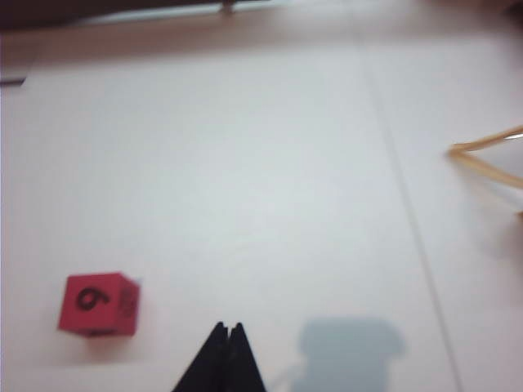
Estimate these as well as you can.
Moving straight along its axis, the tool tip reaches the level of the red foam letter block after 17 centimetres.
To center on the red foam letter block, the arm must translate left.
